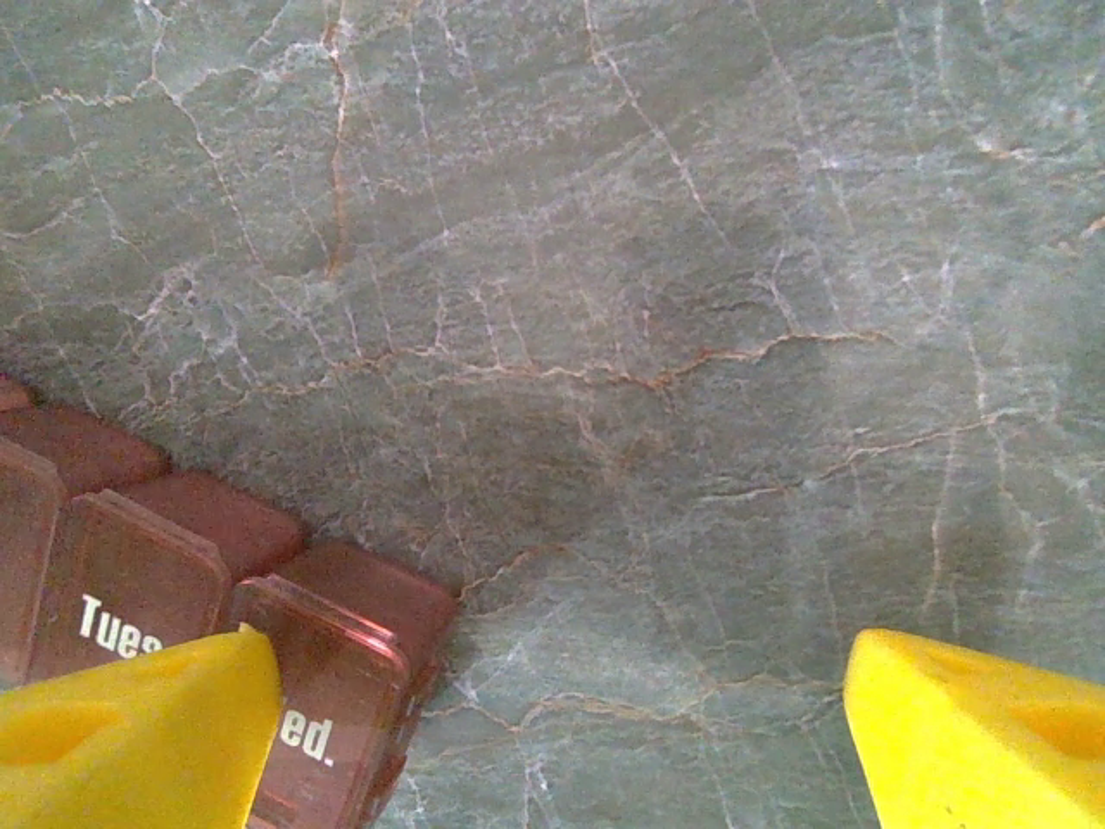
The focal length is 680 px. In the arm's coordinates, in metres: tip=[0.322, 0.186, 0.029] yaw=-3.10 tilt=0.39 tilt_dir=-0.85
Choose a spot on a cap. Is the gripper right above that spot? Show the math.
Cap: at (147, 556)
Spot straight below the gripper: (583, 619)
Gap right in the image ≈ -0.058 m
Gap up in the image ≈ 0.012 m
Image right, in the arm's axes = (cos(yaw), sin(yaw)) = (cos(-3.10), sin(-3.10)) = (-0.999, -0.042)
Image up, in the arm's axes = (-sin(yaw), cos(yaw)) = (0.042, -0.999)
Move = gap right × image right + gap up × image up = -0.058 × (-0.999, -0.042) + 0.012 × (0.042, -0.999) = (0.058, -0.010) m
Target = tip + move = (0.322, 0.186) + (0.058, -0.010) = (0.380, 0.176) m
Length of the move = √(0.058² + (-0.010)²) = 0.059 m
Lined up (within 0.02 m)? 0.059 ≥ 0.02, so no
